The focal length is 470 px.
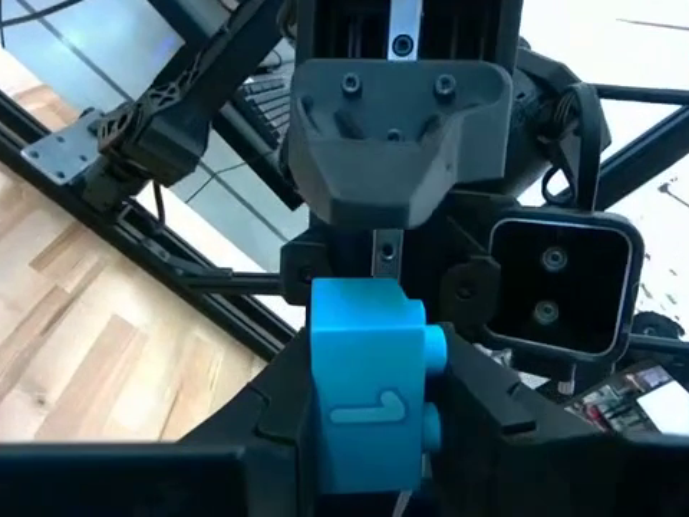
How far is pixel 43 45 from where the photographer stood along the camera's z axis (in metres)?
2.225

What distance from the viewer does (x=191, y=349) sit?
0.513 metres

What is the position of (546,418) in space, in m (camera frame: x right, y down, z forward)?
(0.027, 0.022, 0.064)

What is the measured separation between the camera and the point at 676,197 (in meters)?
3.757

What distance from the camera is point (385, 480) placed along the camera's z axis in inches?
3.31

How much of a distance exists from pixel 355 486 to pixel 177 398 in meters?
0.418

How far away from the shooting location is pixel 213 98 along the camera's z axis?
448 mm

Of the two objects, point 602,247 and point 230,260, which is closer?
point 602,247

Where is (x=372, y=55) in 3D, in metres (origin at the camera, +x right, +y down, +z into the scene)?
(0.008, -0.059, 0.136)

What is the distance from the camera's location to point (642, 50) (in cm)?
301.0

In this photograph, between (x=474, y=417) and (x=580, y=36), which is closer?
(x=474, y=417)

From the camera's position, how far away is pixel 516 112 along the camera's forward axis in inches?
8.05

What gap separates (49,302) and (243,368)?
232mm

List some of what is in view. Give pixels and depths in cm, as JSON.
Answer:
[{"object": "blue brick", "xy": [369, 376], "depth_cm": 8.1}]

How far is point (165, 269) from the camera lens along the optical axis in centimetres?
53.3

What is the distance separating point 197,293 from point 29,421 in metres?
0.243

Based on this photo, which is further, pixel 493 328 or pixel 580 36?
pixel 580 36

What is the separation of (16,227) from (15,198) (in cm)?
3.8
